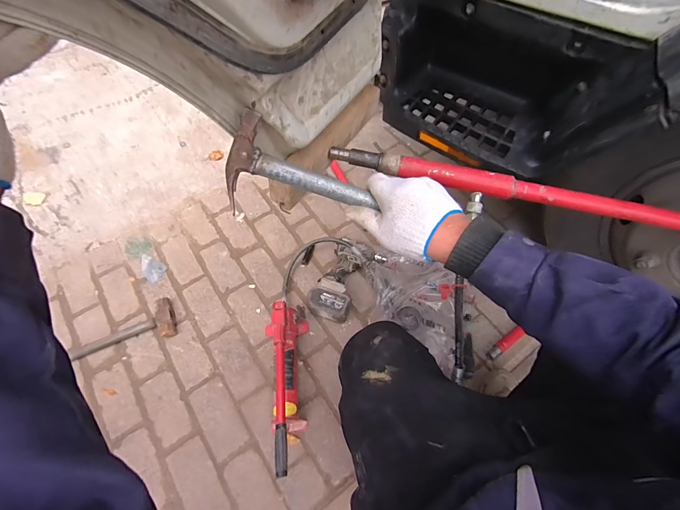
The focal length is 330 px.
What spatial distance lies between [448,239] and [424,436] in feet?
1.059

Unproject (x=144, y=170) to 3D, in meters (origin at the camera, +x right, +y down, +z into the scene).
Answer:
(-0.720, -0.312, 1.208)

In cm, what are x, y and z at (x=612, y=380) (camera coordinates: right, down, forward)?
(25.2, 11.6, 30.2)

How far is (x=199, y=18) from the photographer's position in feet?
0.861

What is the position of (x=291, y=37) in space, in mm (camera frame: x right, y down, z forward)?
(-50, -228, 342)

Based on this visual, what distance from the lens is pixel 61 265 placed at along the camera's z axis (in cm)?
107.1

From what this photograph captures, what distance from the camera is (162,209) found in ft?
3.826

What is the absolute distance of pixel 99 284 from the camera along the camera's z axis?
104.1 cm

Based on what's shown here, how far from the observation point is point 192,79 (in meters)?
0.344

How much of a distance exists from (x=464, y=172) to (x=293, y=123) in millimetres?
291

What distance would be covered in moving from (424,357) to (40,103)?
165.1 cm

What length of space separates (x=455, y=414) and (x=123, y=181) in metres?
1.292

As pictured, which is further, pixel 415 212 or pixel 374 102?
pixel 374 102

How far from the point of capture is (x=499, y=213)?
45.98 inches

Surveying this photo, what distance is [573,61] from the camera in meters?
0.555

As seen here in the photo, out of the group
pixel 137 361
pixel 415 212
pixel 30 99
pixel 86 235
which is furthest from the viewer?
pixel 30 99

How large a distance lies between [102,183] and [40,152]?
0.259m

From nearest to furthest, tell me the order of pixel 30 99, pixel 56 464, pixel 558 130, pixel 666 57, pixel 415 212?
pixel 56 464 → pixel 415 212 → pixel 666 57 → pixel 558 130 → pixel 30 99

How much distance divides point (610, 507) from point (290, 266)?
0.873 meters

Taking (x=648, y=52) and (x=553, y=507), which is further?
(x=648, y=52)

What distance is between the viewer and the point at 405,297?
989 mm

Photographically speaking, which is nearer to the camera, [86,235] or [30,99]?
[86,235]

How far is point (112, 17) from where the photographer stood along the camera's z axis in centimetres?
25.8
